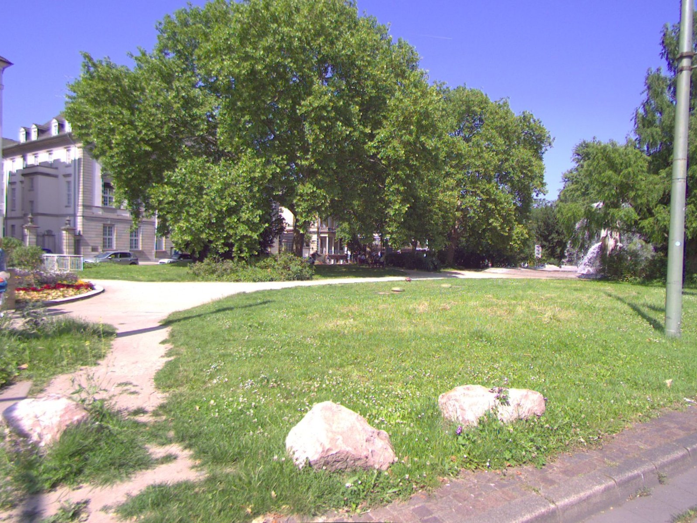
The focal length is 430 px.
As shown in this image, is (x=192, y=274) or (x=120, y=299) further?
(x=192, y=274)

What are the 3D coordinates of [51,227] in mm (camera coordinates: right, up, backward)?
(-35195, 3864, -51132)

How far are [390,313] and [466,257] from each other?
69.2 meters

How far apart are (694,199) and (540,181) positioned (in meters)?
26.4

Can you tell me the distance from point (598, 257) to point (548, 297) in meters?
21.6

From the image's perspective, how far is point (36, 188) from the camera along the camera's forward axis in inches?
1959

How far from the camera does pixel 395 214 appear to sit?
85.5 feet

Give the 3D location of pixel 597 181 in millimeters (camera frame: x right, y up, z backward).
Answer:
(14719, 4521, -25203)

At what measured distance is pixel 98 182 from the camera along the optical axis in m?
50.0

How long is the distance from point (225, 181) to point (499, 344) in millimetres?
20688

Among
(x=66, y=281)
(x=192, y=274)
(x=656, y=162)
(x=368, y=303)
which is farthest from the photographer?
(x=656, y=162)

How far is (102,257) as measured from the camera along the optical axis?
3302 cm

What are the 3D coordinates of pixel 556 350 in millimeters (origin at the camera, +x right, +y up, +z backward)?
(2893, -1184, -5939)

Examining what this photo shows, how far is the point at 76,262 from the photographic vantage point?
86.0 ft

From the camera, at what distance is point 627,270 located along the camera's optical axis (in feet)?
88.9

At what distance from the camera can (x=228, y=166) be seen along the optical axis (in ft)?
83.0

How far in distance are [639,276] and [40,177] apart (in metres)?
59.5

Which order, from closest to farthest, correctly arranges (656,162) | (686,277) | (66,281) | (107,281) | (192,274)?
(66,281), (107,281), (192,274), (686,277), (656,162)

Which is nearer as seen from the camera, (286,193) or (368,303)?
(368,303)

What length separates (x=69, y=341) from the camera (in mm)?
5837

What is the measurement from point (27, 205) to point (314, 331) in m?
58.7

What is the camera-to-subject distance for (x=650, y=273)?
85.4 ft
